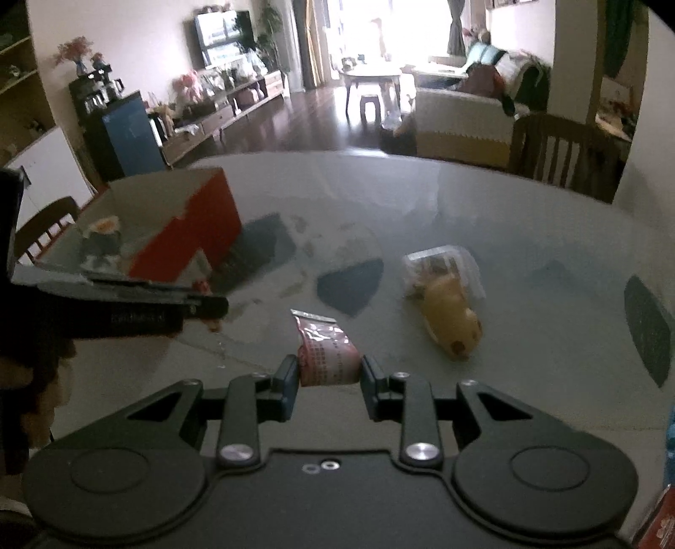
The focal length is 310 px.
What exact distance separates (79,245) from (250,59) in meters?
3.774

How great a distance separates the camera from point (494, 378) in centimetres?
25.8

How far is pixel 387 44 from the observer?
3.274m

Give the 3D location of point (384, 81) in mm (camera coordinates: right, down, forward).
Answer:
(531, -2096, 2611)

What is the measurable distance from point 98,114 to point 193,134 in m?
1.007

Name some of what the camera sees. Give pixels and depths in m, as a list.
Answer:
- yellow plush (452, 325): 0.258 m
- pink tube (325, 355): 0.125 m
- table (527, 338): 0.279 m
- counter (527, 237): 0.378 m

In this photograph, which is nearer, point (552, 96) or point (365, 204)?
point (365, 204)

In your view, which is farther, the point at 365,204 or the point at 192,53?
the point at 192,53

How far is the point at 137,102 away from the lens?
1.655 metres

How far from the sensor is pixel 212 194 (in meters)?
0.365

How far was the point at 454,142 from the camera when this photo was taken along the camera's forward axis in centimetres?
158.9

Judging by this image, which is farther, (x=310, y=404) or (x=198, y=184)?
(x=198, y=184)

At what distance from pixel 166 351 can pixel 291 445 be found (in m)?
0.182

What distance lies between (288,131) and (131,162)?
1550mm

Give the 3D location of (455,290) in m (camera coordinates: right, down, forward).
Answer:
(0.113, 0.000, 0.271)

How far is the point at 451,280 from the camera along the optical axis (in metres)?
0.276

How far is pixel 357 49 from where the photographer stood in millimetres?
3456

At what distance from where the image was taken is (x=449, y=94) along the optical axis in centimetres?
139.9
